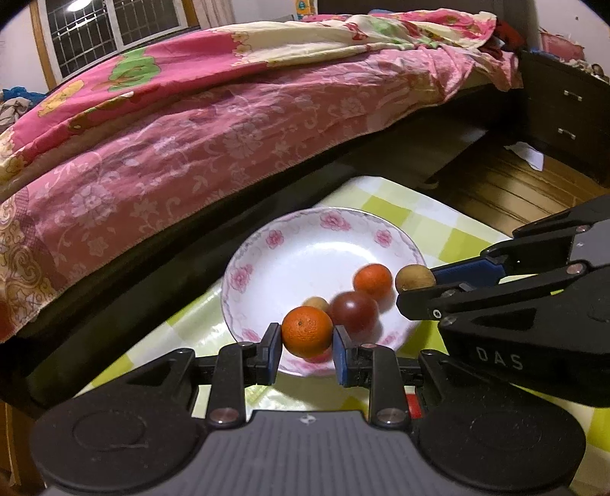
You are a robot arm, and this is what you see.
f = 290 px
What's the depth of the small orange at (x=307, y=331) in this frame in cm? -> Approximately 14.0 cm.
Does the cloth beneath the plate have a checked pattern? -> Yes, the cloth beneath the plate has a checked pattern.
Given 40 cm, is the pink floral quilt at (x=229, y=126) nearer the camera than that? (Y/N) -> Y.
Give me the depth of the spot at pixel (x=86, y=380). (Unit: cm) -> Approximately 22.4 cm.
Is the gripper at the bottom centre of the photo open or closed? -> The gripper is open, with its two jaws held apart.
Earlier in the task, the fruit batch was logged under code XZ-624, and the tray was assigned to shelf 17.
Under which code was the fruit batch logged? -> Code XZ-624.
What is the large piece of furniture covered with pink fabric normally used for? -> It is a bed, which is normally used for sleeping or resting.
